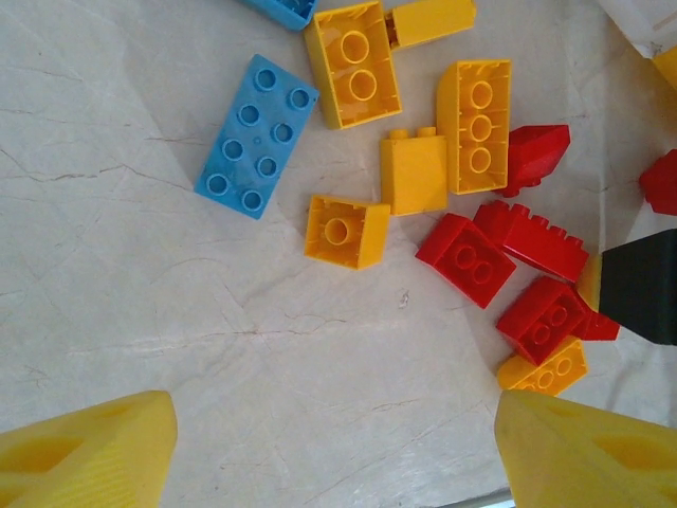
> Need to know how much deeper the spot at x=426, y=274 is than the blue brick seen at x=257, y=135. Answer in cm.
Approximately 6.9 centimetres
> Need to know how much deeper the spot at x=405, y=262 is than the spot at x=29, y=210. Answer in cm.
Approximately 6.6 centimetres
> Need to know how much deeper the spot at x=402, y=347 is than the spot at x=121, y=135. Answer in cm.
Approximately 7.7 centimetres
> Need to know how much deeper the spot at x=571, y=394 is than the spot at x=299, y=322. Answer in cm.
Approximately 9.0 centimetres
